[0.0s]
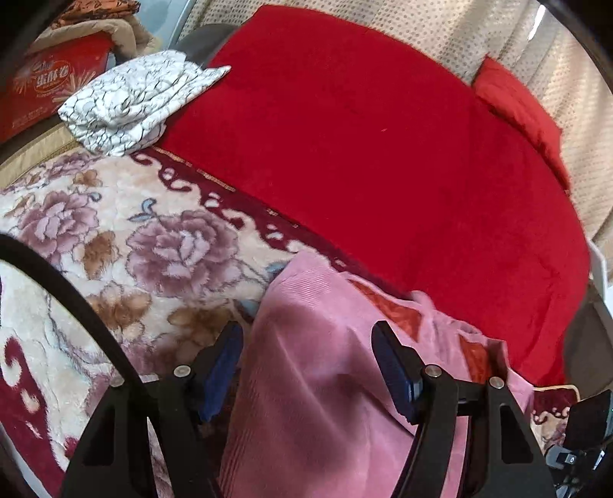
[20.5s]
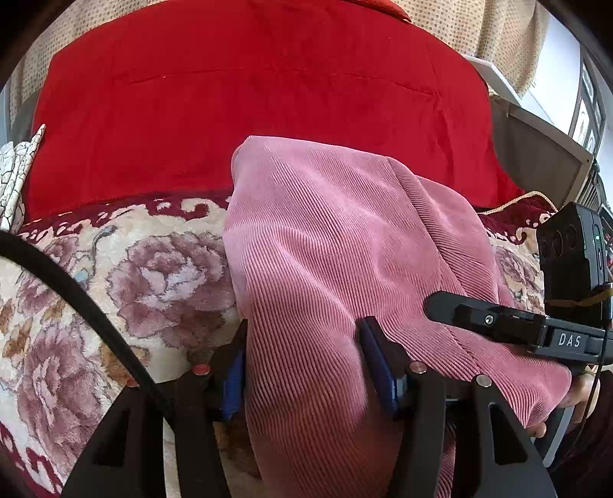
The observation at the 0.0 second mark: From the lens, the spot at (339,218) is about 382 mm away.
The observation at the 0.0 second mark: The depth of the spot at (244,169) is 378 mm.
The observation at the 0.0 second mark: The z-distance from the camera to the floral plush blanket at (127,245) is 195 mm.
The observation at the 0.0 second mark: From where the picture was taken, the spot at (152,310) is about 165 mm away.
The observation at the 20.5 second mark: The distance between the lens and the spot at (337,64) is 347 mm.
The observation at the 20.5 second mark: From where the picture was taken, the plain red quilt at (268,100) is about 344 mm away.
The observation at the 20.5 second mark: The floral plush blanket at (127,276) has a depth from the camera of 177 mm.
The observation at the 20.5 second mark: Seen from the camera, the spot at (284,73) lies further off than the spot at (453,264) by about 203 mm.
